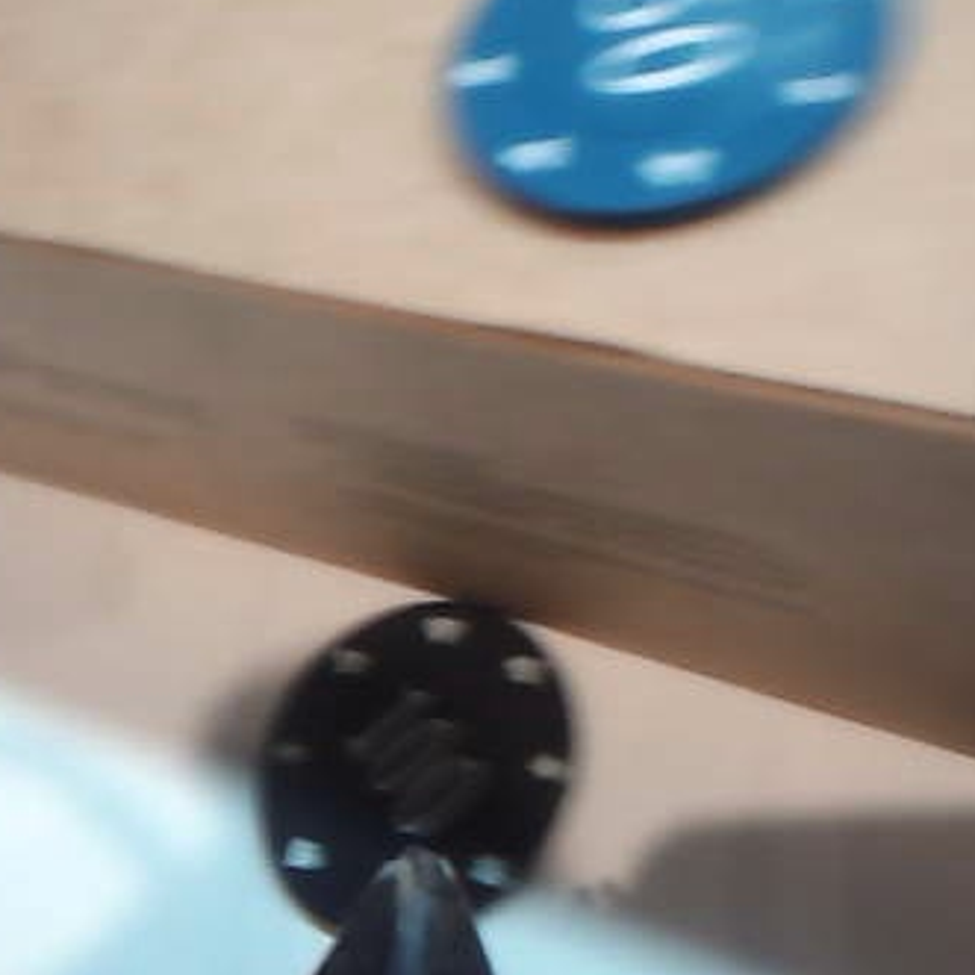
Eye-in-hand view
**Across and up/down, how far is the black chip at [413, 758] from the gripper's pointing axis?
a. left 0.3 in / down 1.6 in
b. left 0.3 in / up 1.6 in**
a

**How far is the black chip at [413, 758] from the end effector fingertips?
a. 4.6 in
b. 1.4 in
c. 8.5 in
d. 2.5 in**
d

